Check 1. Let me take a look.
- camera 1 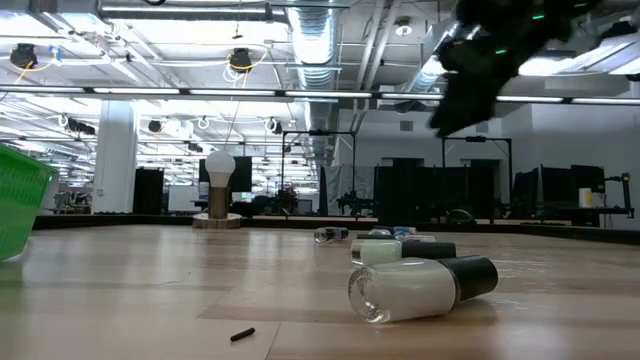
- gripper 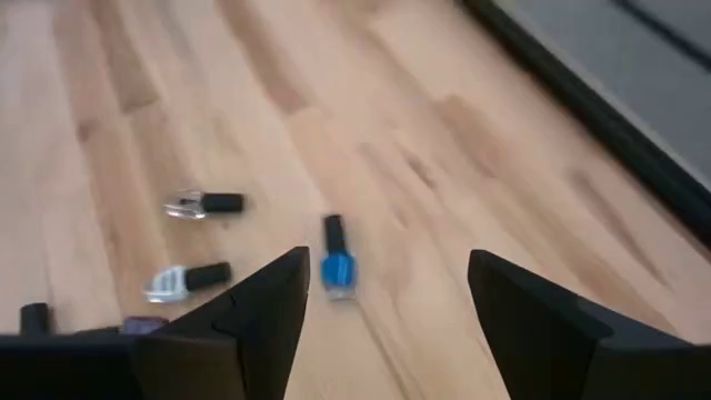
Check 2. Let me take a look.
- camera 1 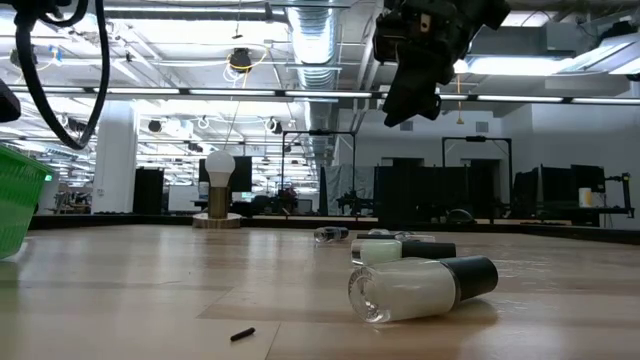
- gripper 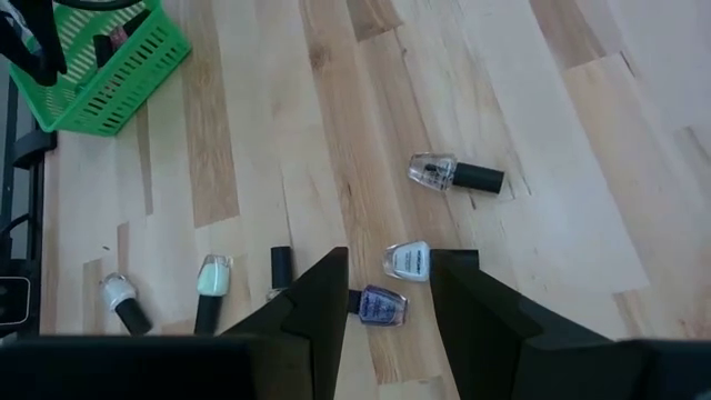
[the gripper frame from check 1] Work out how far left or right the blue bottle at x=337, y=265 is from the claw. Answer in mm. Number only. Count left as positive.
24
